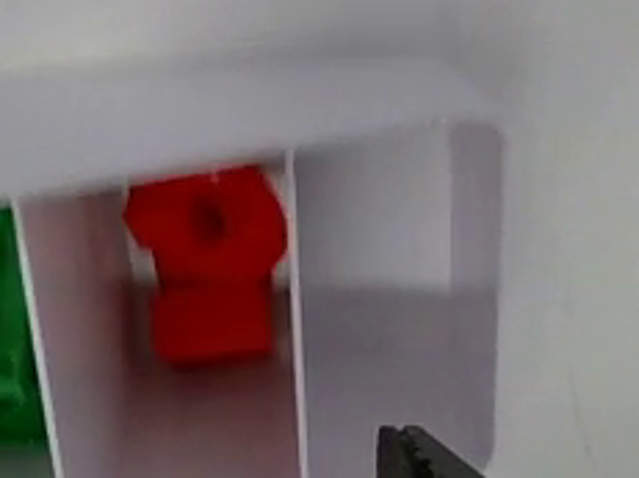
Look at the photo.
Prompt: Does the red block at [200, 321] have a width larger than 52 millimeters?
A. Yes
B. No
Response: B. No

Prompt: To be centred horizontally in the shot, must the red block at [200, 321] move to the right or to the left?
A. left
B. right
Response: B. right

